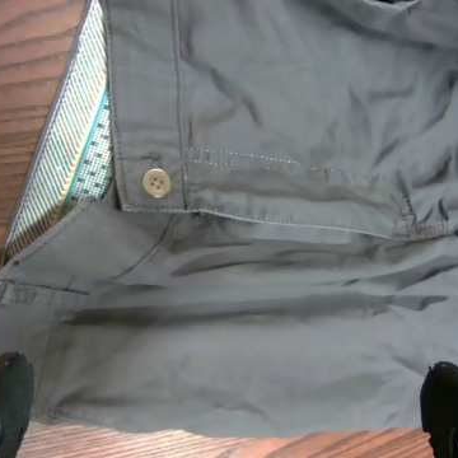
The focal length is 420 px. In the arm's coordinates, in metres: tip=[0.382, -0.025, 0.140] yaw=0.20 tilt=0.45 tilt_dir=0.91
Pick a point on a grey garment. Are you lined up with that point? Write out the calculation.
Grey garment: pixel (360, 248)
Going straight down, the gripper lands at: (139, 249)
Error right in the picture ~ 0.146 m
Error up in the picture ~ -0.008 m
Picture right, in the arm's axes = (cos(yaw), sin(yaw)) = (cos(0.20), sin(0.20)) = (0.980, 0.199)
Picture up, in the arm's axes = (-sin(yaw), cos(yaw)) = (-0.199, 0.980)
Move = error right * picture right + error up * picture up = 0.146 * (0.980, 0.199) + (-0.008) * (-0.199, 0.980) = (0.145, 0.021) m
Target = tip + move = (0.382, -0.025) + (0.145, 0.021) = (0.527, -0.004) m
Length of the move = sqrt(0.145**2 + 0.021**2) = 0.147 m
Lined up (within 0.02 m)? 0.147 >= 0.02, so no
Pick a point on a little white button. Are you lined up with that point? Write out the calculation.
Little white button: pixel (157, 182)
Going straight down, the gripper lands at: (139, 249)
Error right in the picture ~ 0.010 m
Error up in the picture ~ 0.037 m
Picture right, in the arm's axes = (cos(yaw), sin(yaw)) = (cos(0.20), sin(0.20)) = (0.980, 0.199)
Picture up, in the arm's axes = (-sin(yaw), cos(yaw)) = (-0.199, 0.980)
Move = error right * picture right + error up * picture up = 0.010 * (0.980, 0.199) + 0.037 * (-0.199, 0.980) = (0.002, 0.038) m
Target = tip + move = (0.382, -0.025) + (0.002, 0.038) = (0.384, 0.013) m
Length of the move = sqrt(0.002**2 + 0.038**2) = 0.038 m
Lined up (within 0.02 m)? 0.038 >= 0.02, so no
